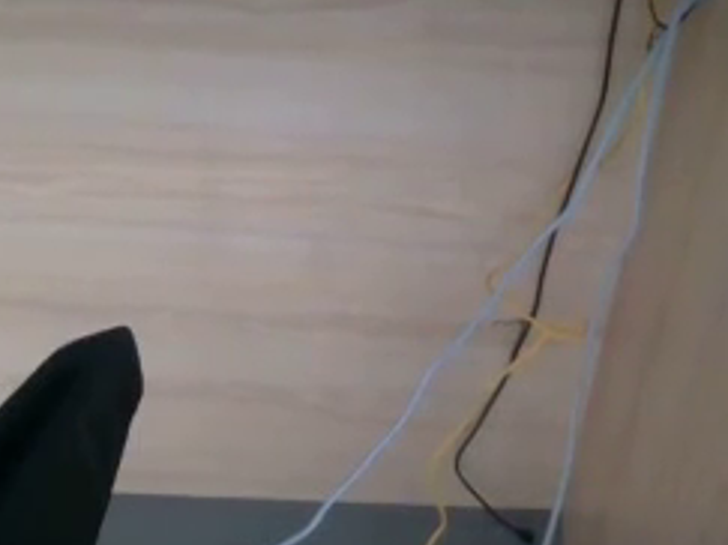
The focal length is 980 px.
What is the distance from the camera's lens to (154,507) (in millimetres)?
1211

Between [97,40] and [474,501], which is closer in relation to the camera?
[97,40]

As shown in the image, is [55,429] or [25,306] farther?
[25,306]

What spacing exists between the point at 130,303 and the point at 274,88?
11.72 inches

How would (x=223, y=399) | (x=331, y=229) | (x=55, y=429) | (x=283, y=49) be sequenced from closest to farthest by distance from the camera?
(x=55, y=429) < (x=283, y=49) < (x=331, y=229) < (x=223, y=399)

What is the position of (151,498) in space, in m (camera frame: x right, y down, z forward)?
(-0.252, 0.276, 1.222)

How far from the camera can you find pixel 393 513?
118.7 centimetres

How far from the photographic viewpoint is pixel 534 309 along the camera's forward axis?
39.01 inches

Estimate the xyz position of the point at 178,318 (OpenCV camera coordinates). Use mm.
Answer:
(-183, 51, 1047)

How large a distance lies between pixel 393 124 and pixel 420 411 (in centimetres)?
35.5

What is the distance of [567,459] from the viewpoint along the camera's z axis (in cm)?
112.1

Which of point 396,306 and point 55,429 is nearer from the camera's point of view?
point 55,429

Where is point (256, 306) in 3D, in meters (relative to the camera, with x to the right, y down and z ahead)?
(-0.103, 0.039, 1.028)

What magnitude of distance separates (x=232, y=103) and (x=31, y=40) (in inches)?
6.41

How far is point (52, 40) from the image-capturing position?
868mm

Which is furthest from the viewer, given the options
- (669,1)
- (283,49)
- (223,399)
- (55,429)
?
(223,399)

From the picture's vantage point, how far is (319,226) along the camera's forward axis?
95.6 centimetres

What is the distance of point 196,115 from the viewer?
2.947ft

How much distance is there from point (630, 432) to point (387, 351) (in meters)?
0.28

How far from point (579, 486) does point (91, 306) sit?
548mm

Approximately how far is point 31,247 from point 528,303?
480 millimetres

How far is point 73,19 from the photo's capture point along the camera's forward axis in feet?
2.80

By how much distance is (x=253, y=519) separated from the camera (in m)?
1.19
